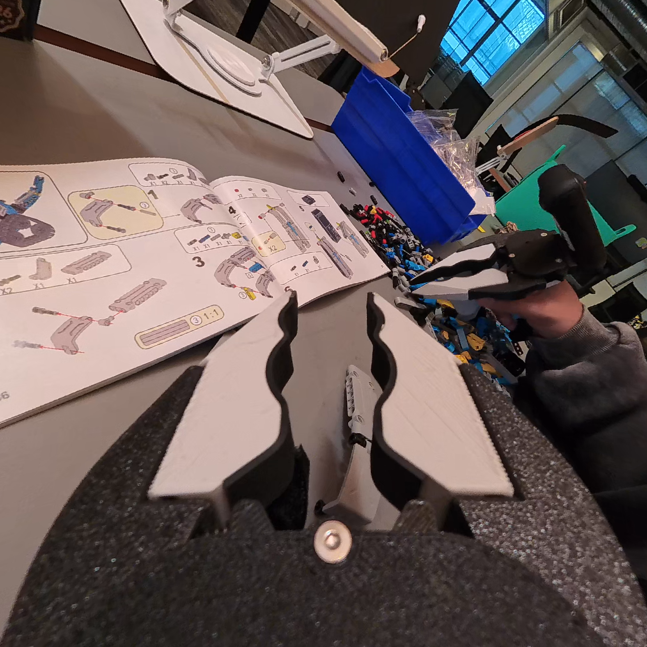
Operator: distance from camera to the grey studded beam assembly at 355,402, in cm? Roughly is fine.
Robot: 22cm
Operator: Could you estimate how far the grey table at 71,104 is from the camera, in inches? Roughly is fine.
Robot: 9in
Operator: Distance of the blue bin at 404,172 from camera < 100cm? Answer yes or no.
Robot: Yes
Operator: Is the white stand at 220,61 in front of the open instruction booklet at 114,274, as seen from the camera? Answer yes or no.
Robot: No
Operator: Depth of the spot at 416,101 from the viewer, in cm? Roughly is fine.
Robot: 79cm
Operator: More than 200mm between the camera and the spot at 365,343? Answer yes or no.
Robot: Yes
